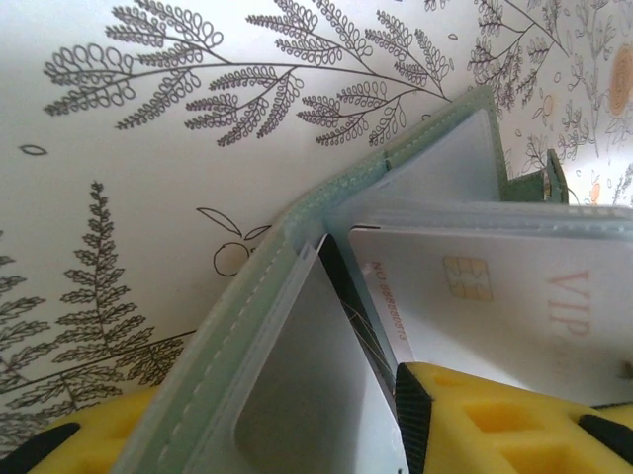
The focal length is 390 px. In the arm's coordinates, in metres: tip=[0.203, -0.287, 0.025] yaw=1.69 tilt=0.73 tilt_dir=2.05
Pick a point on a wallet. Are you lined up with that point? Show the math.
Wallet: pixel (280, 385)
Where the gripper would land, going straight down: (307, 365)
Error right in the picture ≈ -0.009 m
Error up in the picture ≈ -0.001 m
Picture right, in the arm's axes = (cos(yaw), sin(yaw)) = (cos(1.69), sin(1.69)) = (-0.119, 0.993)
Picture up, in the arm's axes = (-sin(yaw), cos(yaw)) = (-0.993, -0.119)
Move = error right × picture right + error up × picture up = -0.009 × (-0.119, 0.993) + (-0.001) × (-0.993, -0.119) = (0.002, -0.009) m
Target = tip + move = (0.203, -0.287) + (0.002, -0.009) = (0.205, -0.296) m
Distance to move = √(0.002² + (-0.009)²) = 0.009 m
Lined up (within 0.02 m)? 0.009 < 0.02, so yes
